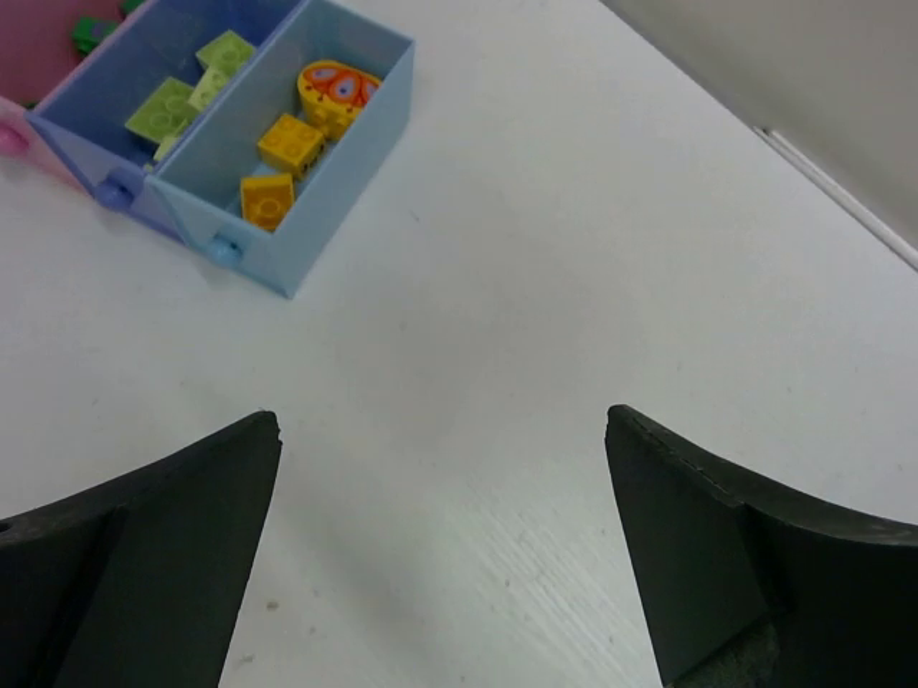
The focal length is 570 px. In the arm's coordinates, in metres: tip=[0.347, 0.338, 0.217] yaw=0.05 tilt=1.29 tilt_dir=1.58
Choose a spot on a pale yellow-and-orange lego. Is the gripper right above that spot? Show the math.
Pale yellow-and-orange lego: pixel (336, 92)
Where the gripper would land: (407, 515)
Gap right in the picture ≈ -0.057 m
Gap up in the picture ≈ 0.261 m
Picture right, in the arm's axes = (cos(yaw), sin(yaw)) = (cos(0.05), sin(0.05)) = (0.999, 0.050)
Picture up, in the arm's axes = (-sin(yaw), cos(yaw)) = (-0.050, 0.999)
Move = gap right · picture right + gap up · picture up = -0.057 · (0.999, 0.050) + 0.261 · (-0.050, 0.999) = (-0.070, 0.258) m
New position = tip + move = (0.347, 0.338) + (-0.070, 0.258) = (0.277, 0.596) m
Length of the move = √((-0.070)² + 0.258²) = 0.267 m
Lined up (within 0.02 m)? 0.267 ≥ 0.02, so no
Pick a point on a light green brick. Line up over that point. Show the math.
Light green brick: pixel (215, 85)
Where the gripper would land: (407, 515)
Gap right in the picture ≈ -0.130 m
Gap up in the picture ≈ 0.250 m
Picture right, in the arm's axes = (cos(yaw), sin(yaw)) = (cos(0.05), sin(0.05)) = (0.999, 0.050)
Picture up, in the arm's axes = (-sin(yaw), cos(yaw)) = (-0.050, 0.999)
Move = gap right · picture right + gap up · picture up = -0.130 · (0.999, 0.050) + 0.250 · (-0.050, 0.999) = (-0.142, 0.243) m
New position = tip + move = (0.347, 0.338) + (-0.142, 0.243) = (0.205, 0.581) m
Length of the move = √((-0.142)² + 0.243²) = 0.281 m
Lined up to begin with (within 0.02 m)? 0.281 ≥ 0.02, so no
